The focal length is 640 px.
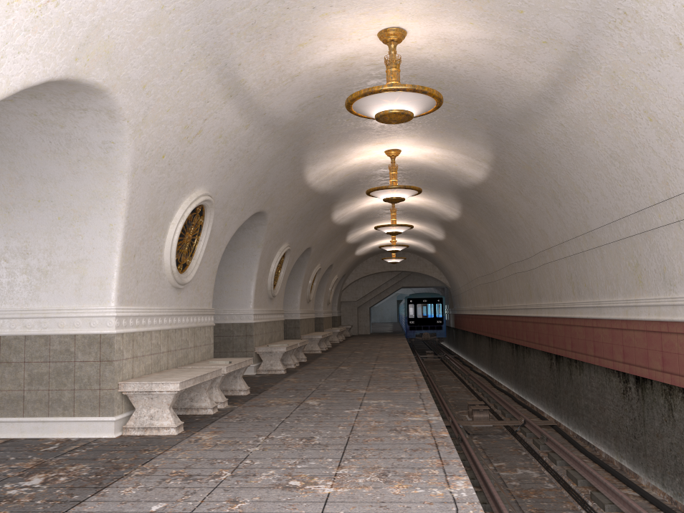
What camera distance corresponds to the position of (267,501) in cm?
382

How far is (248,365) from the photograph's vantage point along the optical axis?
29.1ft

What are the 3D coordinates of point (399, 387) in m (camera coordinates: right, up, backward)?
(0.85, -1.95, -9.40)

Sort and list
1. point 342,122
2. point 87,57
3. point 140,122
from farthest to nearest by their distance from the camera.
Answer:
point 342,122, point 140,122, point 87,57

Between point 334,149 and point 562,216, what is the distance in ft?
12.3

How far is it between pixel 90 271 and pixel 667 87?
543cm

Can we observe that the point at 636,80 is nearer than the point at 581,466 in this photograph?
Yes

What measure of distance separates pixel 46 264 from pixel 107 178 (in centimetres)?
112

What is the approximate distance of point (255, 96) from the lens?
7.00 m

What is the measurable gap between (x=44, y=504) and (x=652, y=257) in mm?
6311

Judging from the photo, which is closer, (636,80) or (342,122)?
(636,80)

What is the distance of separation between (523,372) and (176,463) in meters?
11.6

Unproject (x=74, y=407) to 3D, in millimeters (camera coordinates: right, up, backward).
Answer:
(-2541, -1432, -6040)

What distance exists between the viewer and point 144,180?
243 inches

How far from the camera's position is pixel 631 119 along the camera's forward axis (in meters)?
6.12

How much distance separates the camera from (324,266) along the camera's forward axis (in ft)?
69.1

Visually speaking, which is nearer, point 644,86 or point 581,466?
point 644,86

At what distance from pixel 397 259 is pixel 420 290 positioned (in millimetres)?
29960

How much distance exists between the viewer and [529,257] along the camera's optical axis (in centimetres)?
1278

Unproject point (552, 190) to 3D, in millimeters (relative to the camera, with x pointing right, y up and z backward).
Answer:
(3106, 968, -9373)

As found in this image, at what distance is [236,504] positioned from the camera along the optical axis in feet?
12.4

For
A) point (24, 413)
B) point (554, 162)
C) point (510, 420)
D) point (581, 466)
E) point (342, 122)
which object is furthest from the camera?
point (510, 420)

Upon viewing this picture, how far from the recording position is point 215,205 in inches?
331
